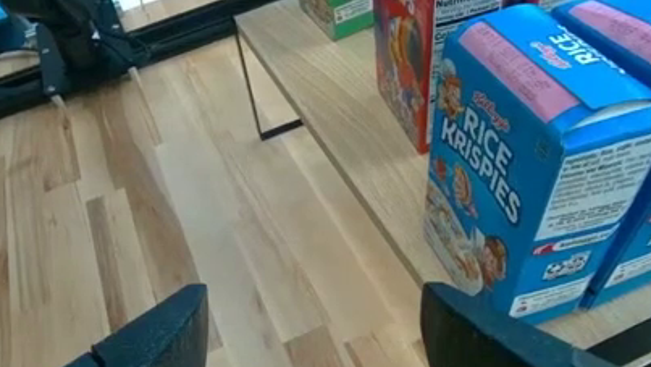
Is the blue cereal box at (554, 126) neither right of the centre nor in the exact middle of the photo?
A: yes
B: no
B
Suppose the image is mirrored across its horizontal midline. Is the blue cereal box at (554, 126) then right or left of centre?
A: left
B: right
B
